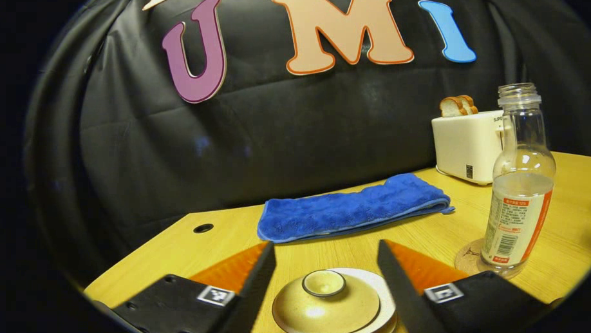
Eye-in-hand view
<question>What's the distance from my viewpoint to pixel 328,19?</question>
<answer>around 39.4 cm</answer>
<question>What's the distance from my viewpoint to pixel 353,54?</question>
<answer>around 42.1 cm</answer>
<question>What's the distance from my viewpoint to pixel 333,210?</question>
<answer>around 32.0 cm</answer>
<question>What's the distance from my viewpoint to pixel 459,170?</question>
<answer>around 34.5 cm</answer>
